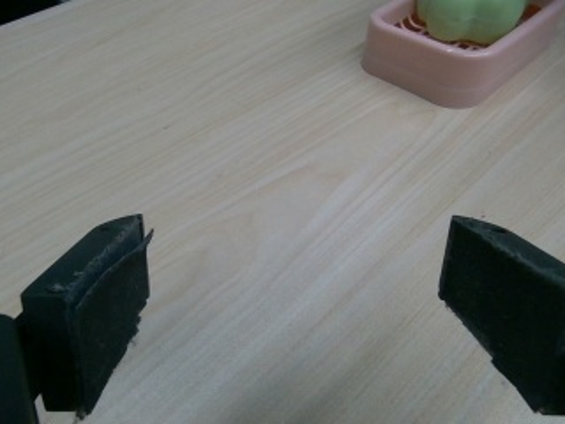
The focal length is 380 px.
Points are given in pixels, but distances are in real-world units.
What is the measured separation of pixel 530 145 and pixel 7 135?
1.052 feet

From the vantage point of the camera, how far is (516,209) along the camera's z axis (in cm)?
19.4

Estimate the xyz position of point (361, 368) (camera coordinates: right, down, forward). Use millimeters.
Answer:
(30, 60, 150)

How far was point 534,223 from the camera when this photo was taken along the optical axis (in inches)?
7.40

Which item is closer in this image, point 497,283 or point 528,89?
point 497,283

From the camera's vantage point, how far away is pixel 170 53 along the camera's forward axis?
295 mm

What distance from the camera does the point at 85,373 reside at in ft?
0.219

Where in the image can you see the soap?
(470,15)

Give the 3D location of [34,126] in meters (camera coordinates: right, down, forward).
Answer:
(-0.167, -0.058, 0.247)

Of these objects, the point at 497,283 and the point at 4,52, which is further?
the point at 4,52

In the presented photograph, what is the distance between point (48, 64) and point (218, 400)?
0.953ft

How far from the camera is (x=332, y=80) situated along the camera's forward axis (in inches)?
10.43

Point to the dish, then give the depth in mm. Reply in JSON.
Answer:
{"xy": [452, 75], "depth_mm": 230}

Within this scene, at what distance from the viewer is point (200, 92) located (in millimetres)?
263

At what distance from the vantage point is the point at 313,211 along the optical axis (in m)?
0.196

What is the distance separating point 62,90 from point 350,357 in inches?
10.44

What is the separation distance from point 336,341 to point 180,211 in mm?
101

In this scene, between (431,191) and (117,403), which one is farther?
(431,191)

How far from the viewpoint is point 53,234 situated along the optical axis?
0.632 ft
